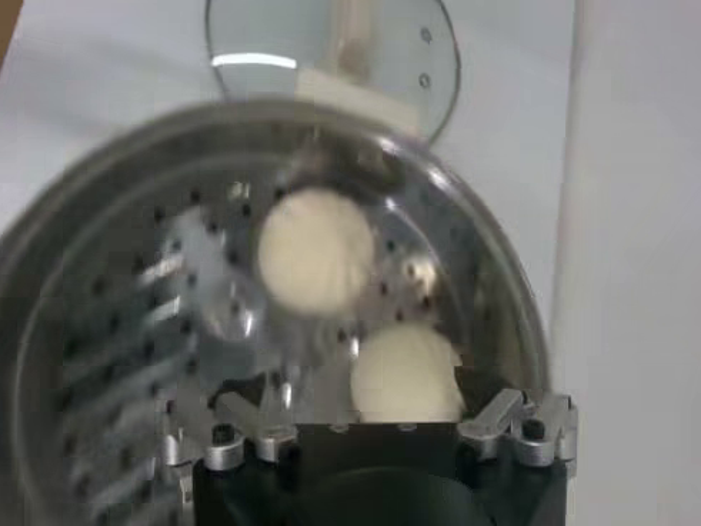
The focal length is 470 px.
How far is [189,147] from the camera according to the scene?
0.270 meters

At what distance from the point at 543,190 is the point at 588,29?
23.2 centimetres

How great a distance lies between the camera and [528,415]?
0.169 m

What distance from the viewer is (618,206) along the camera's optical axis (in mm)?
505

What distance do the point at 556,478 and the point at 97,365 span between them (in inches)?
9.49

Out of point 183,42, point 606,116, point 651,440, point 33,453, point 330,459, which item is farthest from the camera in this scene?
point 606,116

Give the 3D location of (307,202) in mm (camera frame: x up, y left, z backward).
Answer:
(37, 26, -287)

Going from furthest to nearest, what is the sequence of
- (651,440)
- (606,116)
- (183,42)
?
(606,116)
(183,42)
(651,440)

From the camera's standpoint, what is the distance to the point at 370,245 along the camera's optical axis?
296 millimetres

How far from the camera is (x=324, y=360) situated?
304 millimetres

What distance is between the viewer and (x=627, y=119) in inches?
20.56

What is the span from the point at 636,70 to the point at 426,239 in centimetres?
38.4

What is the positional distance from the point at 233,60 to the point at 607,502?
55.4cm

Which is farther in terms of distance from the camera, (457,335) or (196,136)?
(457,335)

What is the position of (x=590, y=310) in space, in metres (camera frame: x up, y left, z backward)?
(-0.051, -0.257, -0.506)

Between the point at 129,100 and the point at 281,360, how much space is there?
30.2 cm

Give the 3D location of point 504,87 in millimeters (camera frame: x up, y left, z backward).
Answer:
(211, -186, -573)

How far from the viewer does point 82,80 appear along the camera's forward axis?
42.5 centimetres

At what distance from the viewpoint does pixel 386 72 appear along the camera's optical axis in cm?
50.7

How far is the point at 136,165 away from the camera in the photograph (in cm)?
25.5

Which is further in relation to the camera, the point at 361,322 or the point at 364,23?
the point at 364,23

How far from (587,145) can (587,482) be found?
1.229 ft
